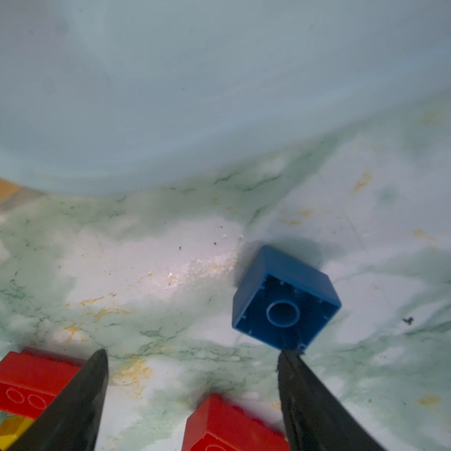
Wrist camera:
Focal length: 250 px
Question: From the camera's view, if the gripper moved a little rightward, would the space between it and the square yellow brick at pixel 15,425 get larger or smaller?
Answer: larger

Question: If both were the same real size, which would look bigger in the photo: the blue brick at pixel 285,304 or the square yellow brick at pixel 15,425?
Answer: the blue brick

Question: If you cut out the square yellow brick at pixel 15,425 and the blue brick at pixel 285,304 and pasted them in a row reversing their left-to-right order, which would be leftmost, the blue brick at pixel 285,304 or the square yellow brick at pixel 15,425?
Answer: the blue brick

Question: If the picture loses rows of pixels from its top, does the square yellow brick at pixel 15,425 outlast the blue brick at pixel 285,304?
Answer: yes

Question: If a grayscale depth render shows close things white and distant things black, which would be blacker, the square yellow brick at pixel 15,425 or the blue brick at pixel 285,304?
Answer: the square yellow brick

Question: If you crop this photo from the bottom edge upward, is the blue brick at pixel 285,304 the last of the two to be cut away, compared with the square yellow brick at pixel 15,425?
Answer: yes

